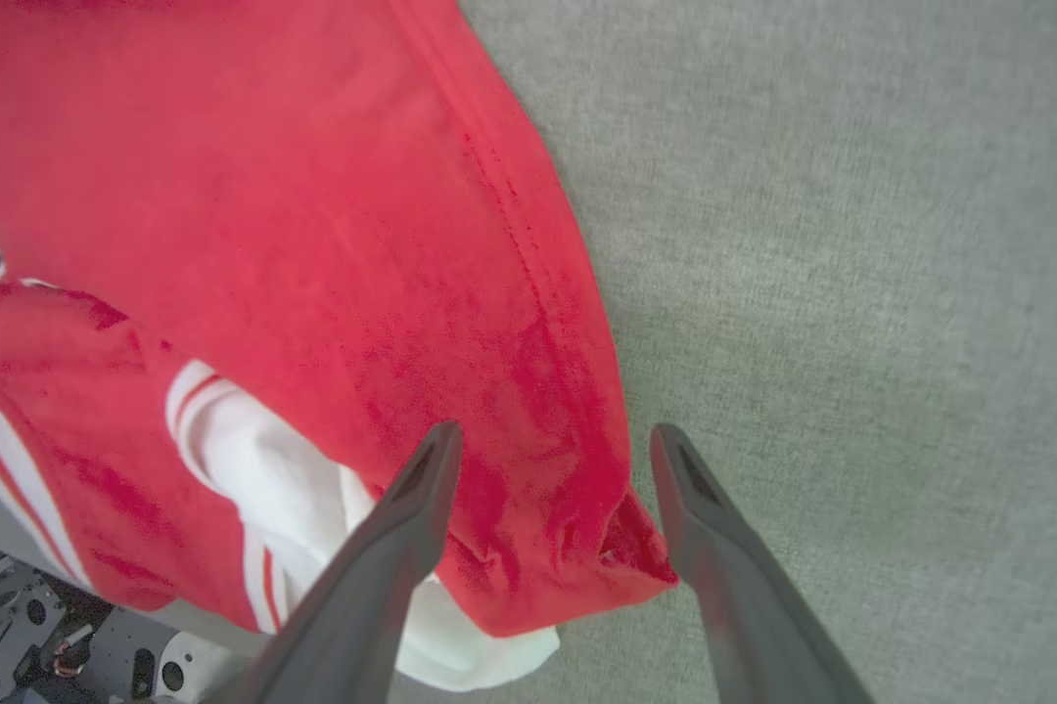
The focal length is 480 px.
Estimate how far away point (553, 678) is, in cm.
14.5
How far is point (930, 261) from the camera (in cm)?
12.0
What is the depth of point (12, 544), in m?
0.194
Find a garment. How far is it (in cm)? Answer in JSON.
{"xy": [255, 167], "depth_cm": 13.4}
